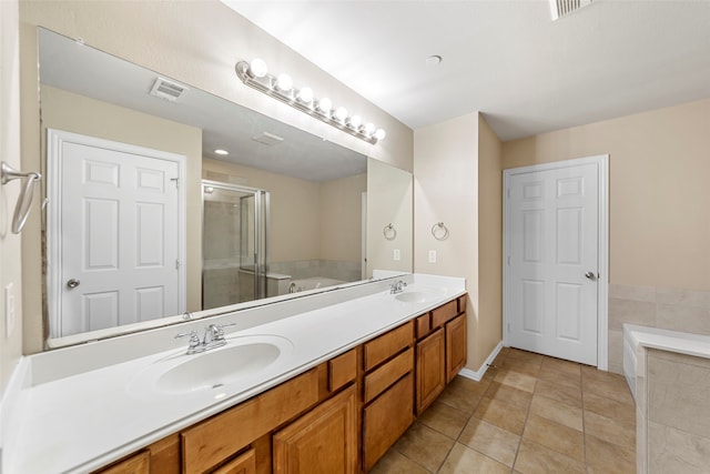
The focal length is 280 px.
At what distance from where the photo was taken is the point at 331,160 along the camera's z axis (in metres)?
1.96

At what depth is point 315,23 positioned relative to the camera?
1408 millimetres

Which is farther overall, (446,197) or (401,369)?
(446,197)

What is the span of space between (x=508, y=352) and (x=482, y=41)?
287 centimetres

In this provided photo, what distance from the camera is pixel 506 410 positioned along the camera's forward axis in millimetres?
1982

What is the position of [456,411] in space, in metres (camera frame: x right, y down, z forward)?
(0.73, 1.25, 1.98)

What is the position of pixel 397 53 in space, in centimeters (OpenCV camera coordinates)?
(25, -108, 163)

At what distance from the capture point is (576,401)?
2082mm

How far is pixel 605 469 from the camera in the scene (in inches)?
58.7

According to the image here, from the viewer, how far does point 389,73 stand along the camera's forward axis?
1829 mm

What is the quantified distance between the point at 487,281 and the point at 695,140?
6.29ft

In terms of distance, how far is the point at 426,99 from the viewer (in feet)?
7.08

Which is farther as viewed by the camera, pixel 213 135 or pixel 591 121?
pixel 591 121

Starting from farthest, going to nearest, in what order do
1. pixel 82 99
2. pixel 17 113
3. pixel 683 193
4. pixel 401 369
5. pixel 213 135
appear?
1. pixel 683 193
2. pixel 401 369
3. pixel 213 135
4. pixel 82 99
5. pixel 17 113

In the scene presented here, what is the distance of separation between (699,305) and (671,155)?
1.21 m

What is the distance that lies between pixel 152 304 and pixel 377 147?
1855mm

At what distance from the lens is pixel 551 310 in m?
2.83

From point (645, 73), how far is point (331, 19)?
2.06m

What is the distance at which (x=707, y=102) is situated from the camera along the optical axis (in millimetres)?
2129

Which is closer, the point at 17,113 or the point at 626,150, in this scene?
the point at 17,113

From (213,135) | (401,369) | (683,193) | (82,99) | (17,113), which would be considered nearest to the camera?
(17,113)

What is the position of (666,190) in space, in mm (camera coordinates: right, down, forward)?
(2590, -388, 2289)

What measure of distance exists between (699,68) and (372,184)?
7.23 feet
